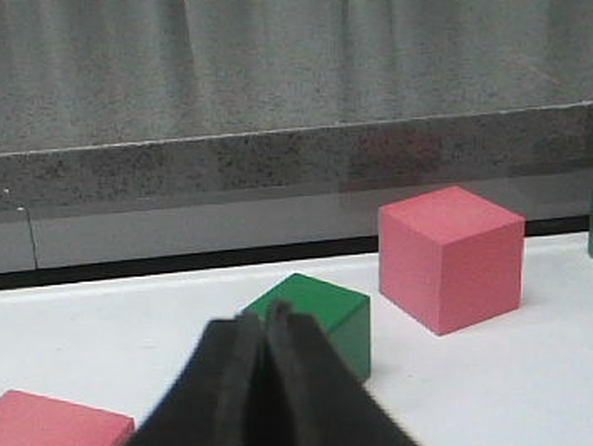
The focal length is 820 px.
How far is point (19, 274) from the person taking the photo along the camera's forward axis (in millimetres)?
564

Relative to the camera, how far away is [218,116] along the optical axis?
0.564 m

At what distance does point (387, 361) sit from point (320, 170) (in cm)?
14.1

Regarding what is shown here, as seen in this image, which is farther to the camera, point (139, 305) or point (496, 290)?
point (139, 305)

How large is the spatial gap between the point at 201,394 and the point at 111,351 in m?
0.402

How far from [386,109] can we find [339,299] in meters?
0.178

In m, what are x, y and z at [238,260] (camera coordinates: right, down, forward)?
(-0.041, 0.027, 0.582)

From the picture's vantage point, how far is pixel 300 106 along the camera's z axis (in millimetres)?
575

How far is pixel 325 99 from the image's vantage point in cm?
58.5

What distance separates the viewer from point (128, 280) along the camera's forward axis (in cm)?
55.7

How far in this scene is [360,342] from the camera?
1.415 feet

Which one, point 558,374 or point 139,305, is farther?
point 139,305

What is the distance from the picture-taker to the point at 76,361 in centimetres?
47.5

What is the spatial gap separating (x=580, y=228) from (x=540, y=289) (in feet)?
0.307

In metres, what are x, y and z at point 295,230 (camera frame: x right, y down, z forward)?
(-0.001, 0.005, 0.578)

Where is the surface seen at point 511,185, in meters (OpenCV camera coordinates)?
(0.148, -0.026, 0.573)

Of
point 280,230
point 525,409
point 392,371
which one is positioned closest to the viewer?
point 525,409

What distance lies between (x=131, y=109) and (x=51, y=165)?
3.61 inches

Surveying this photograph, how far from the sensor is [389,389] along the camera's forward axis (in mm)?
441

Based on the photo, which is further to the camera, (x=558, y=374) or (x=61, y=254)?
(x=61, y=254)

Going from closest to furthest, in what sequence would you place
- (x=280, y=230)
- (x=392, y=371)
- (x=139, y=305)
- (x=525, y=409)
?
(x=525, y=409) < (x=392, y=371) < (x=139, y=305) < (x=280, y=230)

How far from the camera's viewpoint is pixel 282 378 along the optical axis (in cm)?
10.2

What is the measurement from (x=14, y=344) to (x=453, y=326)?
0.855 feet
